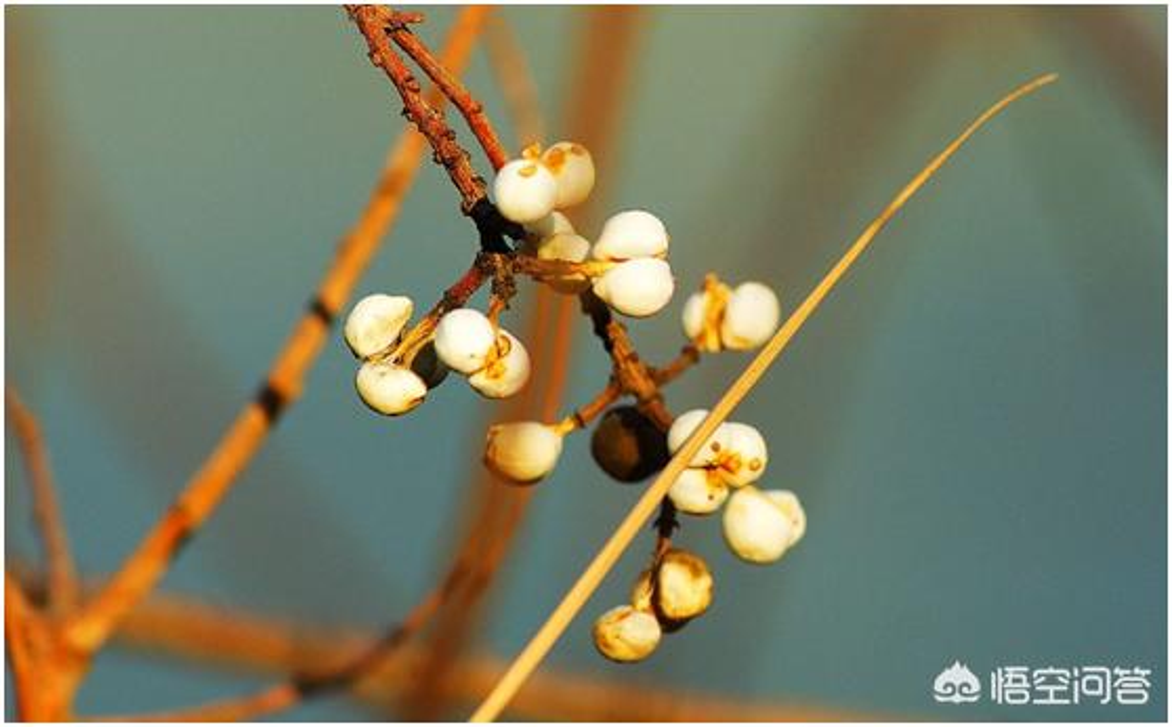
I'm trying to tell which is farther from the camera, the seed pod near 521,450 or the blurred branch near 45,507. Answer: blurred branch
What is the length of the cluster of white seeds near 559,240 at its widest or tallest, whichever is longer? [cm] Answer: 2.0
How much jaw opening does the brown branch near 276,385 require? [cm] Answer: 0.4
